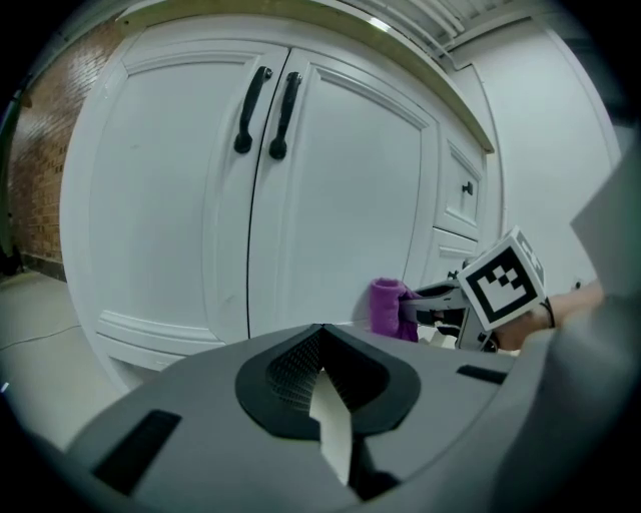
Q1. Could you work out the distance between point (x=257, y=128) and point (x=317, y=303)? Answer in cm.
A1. 21.8 centimeters

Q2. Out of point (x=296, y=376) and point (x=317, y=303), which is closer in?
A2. point (x=296, y=376)

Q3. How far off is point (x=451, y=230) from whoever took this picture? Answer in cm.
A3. 26.4 centimeters

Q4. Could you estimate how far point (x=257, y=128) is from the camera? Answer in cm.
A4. 12.5 centimeters

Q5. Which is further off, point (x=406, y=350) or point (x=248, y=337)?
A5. point (x=248, y=337)

